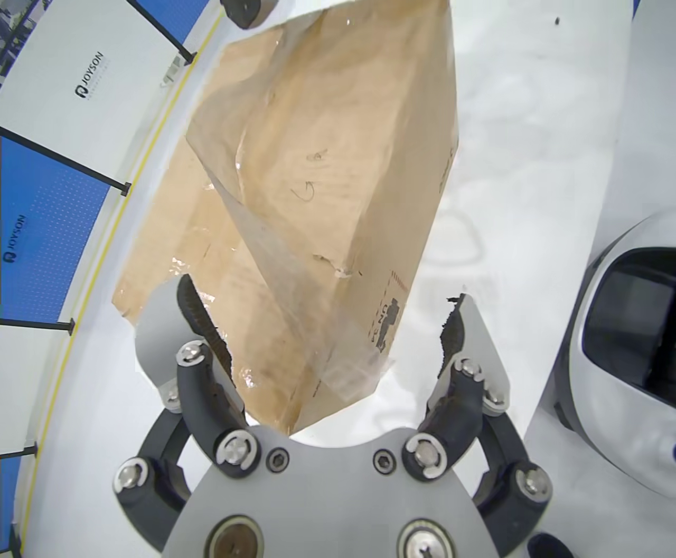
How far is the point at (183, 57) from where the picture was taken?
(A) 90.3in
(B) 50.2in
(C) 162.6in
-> A
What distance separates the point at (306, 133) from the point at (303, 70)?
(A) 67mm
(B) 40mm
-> A
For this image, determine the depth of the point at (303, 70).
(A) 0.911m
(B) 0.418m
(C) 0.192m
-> C
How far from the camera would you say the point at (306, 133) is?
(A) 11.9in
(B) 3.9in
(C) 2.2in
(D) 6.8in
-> D
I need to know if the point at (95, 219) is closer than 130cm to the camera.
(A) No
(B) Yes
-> A
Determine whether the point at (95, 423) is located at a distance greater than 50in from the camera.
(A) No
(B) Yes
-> B
